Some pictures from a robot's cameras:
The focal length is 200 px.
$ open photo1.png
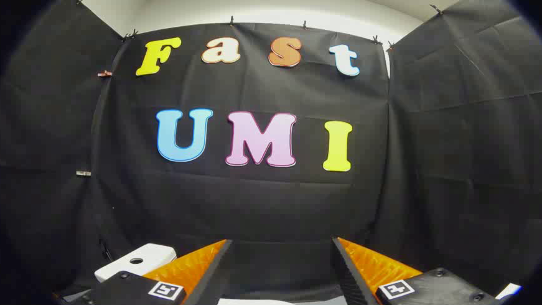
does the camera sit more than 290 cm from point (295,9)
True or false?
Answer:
false
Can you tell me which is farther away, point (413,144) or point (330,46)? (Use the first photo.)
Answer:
point (330,46)
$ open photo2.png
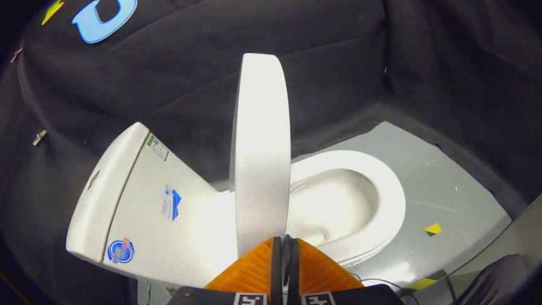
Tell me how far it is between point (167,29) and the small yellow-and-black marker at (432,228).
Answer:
129.0 cm
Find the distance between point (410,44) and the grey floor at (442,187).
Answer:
73.7 cm
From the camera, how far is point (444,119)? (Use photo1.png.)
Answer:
66.0 cm
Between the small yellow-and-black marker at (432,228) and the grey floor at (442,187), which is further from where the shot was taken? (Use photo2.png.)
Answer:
the grey floor
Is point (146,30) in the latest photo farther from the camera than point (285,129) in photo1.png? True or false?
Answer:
false
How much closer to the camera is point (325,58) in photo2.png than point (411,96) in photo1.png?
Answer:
13.5 cm
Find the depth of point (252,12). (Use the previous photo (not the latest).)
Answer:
121.1 cm
